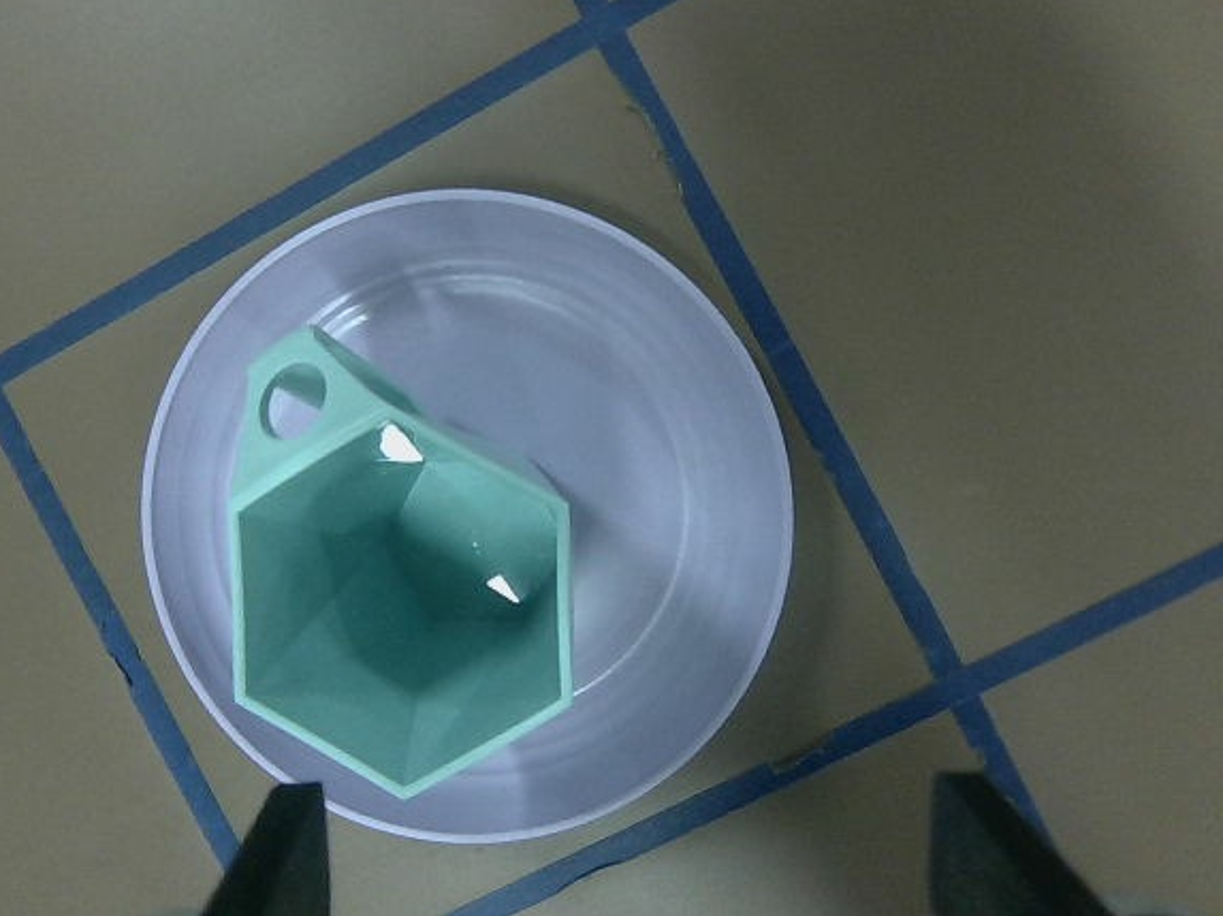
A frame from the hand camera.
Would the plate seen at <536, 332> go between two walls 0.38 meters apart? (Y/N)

Y

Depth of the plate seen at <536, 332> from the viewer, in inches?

approx. 12.3 inches

